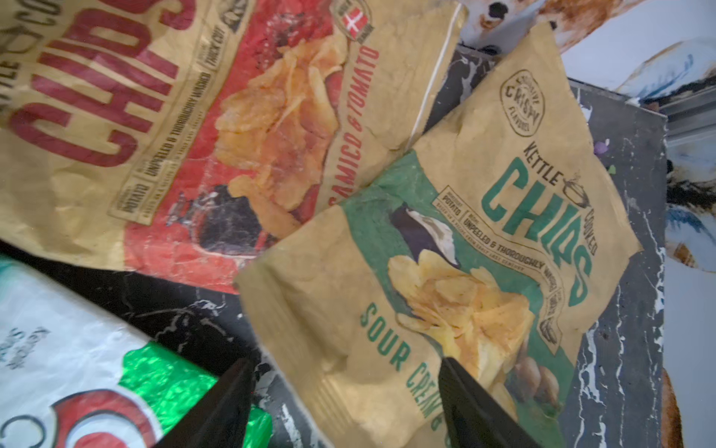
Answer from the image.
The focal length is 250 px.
The tan chip bag at pixel 468,262 is located 10 centimetres from the end effector's fingertips.
